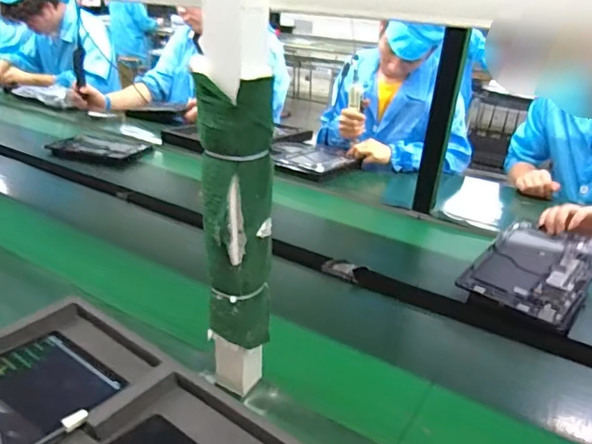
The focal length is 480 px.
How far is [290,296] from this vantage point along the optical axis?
45.44 inches

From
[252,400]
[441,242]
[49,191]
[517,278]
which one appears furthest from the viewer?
[49,191]

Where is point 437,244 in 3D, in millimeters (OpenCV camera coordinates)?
(310, 51, 1041)

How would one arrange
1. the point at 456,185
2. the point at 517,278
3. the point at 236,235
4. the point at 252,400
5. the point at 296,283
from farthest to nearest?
the point at 456,185 > the point at 296,283 > the point at 517,278 > the point at 252,400 > the point at 236,235

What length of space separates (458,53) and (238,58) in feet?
2.185

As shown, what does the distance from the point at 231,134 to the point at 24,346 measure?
0.410m

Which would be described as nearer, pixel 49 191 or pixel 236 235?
pixel 236 235

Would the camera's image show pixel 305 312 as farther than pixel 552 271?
Yes

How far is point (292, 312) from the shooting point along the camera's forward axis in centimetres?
114.3

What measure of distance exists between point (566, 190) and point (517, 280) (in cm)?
66.7

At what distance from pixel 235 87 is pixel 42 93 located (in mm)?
1699

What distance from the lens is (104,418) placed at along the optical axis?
0.487 metres

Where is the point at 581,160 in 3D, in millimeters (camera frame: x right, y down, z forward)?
(736, -156, 1249)

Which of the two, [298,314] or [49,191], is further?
[49,191]

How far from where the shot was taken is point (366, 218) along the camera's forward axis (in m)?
1.144

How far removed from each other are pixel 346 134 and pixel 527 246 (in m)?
0.661

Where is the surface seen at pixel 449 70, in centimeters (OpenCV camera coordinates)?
(29.6, -29.0, 95.1)

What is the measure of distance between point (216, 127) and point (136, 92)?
166.3cm

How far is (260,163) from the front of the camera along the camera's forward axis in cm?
43.9

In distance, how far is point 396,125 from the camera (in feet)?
4.832

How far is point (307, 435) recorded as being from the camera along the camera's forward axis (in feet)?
1.692

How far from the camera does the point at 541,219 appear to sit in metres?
0.891

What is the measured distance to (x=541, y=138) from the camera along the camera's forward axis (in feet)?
4.526
